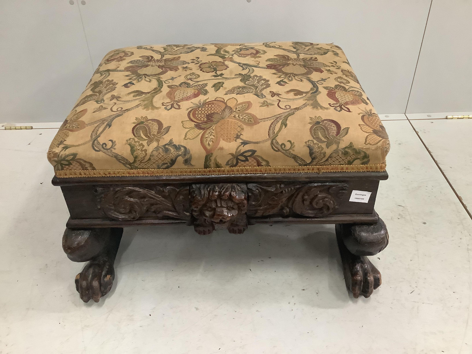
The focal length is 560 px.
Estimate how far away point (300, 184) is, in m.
1.178
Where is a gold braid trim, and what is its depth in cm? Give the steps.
Position in the image: (217, 170)
Edge pixels: (57, 175), (385, 165)
Size in the image = sqrt((385 - 57)^2 + (175 - 165)^2) = 328 px
Actual size: about 67.9 cm
Depth = focal length * actual size / size in the image = 560 * 67.9 / 328 = 115.9 cm
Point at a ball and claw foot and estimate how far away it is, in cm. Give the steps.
Position in the image: (357, 254)
Edge pixels: (360, 294), (361, 224)
Size in the image = sqrt((361 - 360)^2 + (294 - 224)^2) = 70 px
Actual size: about 16.2 cm
Depth = focal length * actual size / size in the image = 560 * 16.2 / 70 = 129.6 cm
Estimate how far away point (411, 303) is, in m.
1.302
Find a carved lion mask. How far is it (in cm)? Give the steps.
Position in the image: (218, 202)
Edge pixels: (191, 203), (247, 201)
Size in the image = sqrt((247 - 191)^2 + (203 - 201)^2) = 56 px
Actual size: about 11.7 cm
Depth = focal length * actual size / size in the image = 560 * 11.7 / 56 = 117.0 cm
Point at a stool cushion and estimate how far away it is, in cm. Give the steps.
Position in the image: (220, 112)
Edge pixels: (64, 122), (373, 108)
Size in the image = sqrt((373 - 64)^2 + (122 - 108)^2) = 309 px
Actual size: about 65.2 cm
Depth = focal length * actual size / size in the image = 560 * 65.2 / 309 = 118.2 cm
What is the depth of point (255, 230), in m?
1.499
